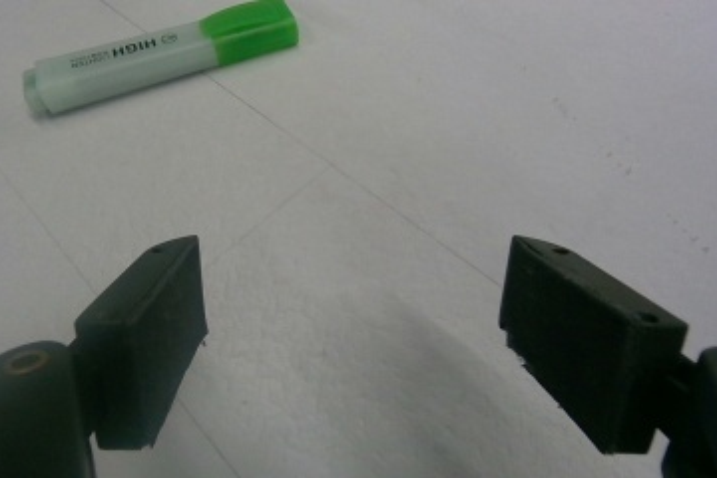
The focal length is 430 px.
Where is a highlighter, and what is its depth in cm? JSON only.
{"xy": [96, 74], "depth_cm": 18.2}
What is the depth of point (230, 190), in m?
0.16
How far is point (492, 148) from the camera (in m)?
0.17
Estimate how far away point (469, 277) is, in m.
0.14
